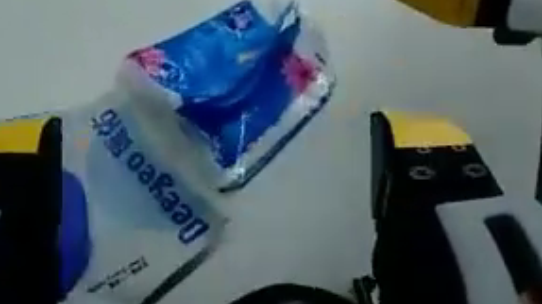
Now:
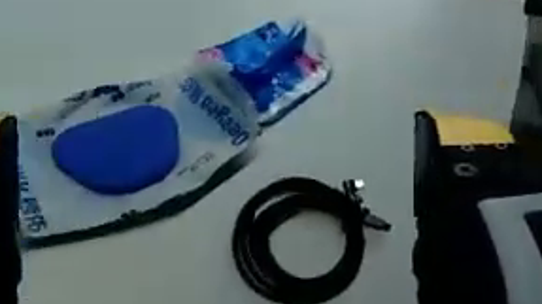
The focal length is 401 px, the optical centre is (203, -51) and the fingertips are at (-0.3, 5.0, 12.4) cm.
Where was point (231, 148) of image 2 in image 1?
[177, 248]
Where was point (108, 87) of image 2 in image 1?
out of view
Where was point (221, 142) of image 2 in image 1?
[161, 235]
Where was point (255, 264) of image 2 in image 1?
out of view
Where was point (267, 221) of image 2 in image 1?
out of view
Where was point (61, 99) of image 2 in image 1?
out of view
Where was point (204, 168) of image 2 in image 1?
[133, 286]
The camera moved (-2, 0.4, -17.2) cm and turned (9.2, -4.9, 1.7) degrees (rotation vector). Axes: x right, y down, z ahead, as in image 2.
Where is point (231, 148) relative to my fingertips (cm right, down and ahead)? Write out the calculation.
Match in image 1: (177, 248)
Lens distortion: too large to triangulate
Depth: about 30.2 cm
Right of the camera: about 2.3 cm
Down from the camera: about 16.4 cm
Offset = (right, down, depth) - fingertips = (2.3, 16.4, 30.2) - (-0.3, 5.0, 12.4) = (2.6, 11.4, 17.8) cm
Is that point where the fingertips would close? no
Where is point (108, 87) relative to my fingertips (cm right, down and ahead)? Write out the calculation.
Match in image 1: out of view, so can't triangulate
Depth: about 34.7 cm
Right of the camera: about -8.8 cm
Down from the camera: about 12.7 cm
Offset = (right, down, depth) - fingertips = (-8.8, 12.7, 34.7) - (-0.3, 5.0, 12.4) = (-8.5, 7.7, 22.3) cm
Is that point where the fingertips would close? no
